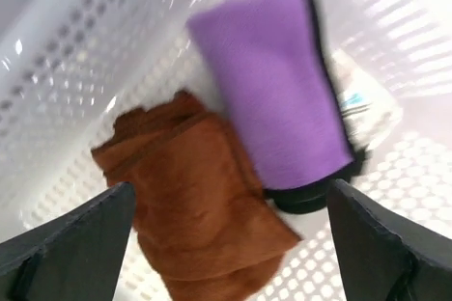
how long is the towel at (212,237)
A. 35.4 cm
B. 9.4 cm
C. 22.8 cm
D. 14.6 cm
D
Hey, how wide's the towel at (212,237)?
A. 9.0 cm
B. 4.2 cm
A
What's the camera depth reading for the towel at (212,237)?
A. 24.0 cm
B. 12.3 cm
A
